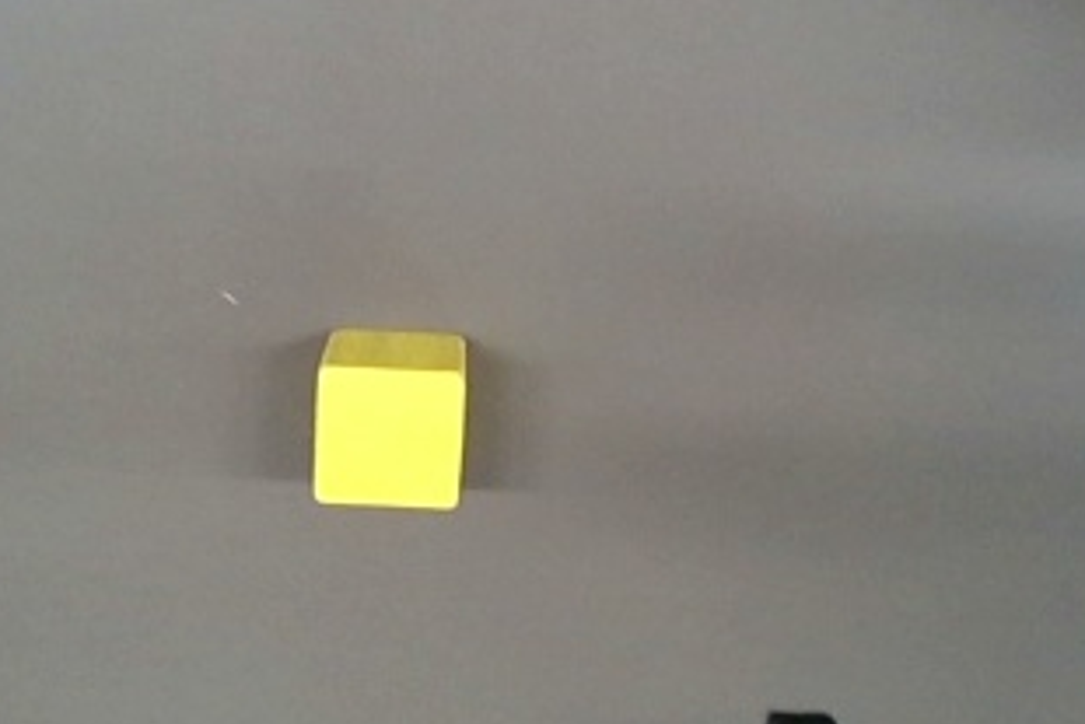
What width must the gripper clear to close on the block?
approx. 4.9 cm
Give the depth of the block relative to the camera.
approx. 45.1 cm
